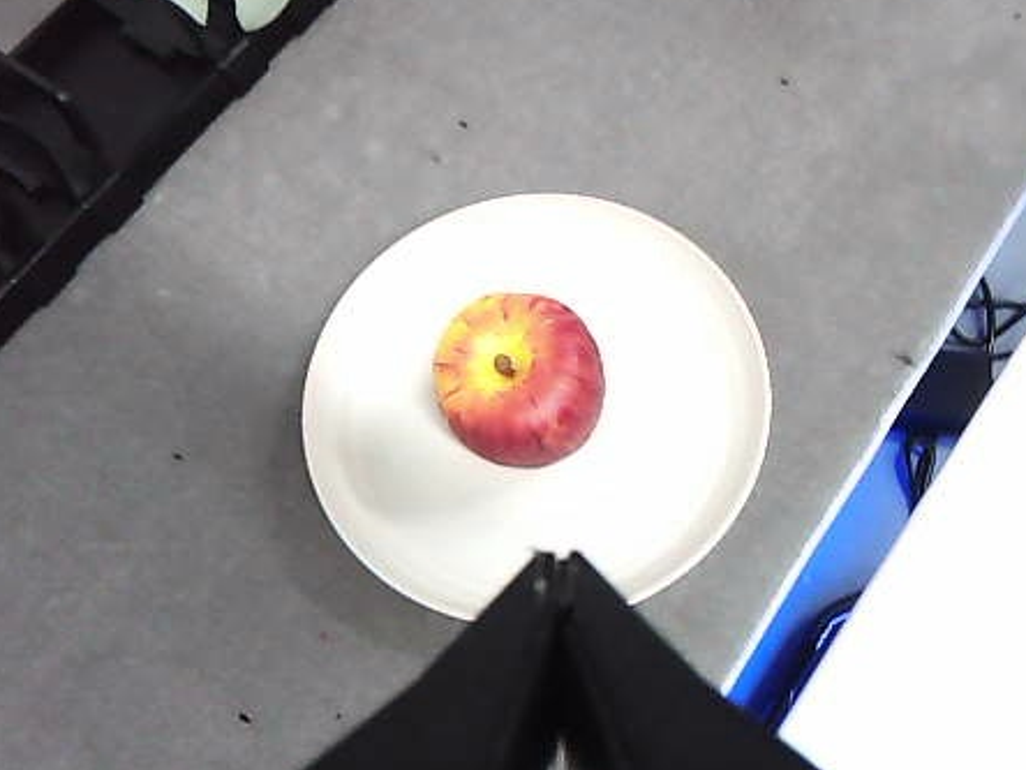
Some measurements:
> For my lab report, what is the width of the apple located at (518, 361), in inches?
2.8 in
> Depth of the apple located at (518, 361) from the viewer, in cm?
42.6 cm
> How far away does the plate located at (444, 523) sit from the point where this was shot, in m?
0.447 m
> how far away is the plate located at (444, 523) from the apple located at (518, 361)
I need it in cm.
7.9 cm
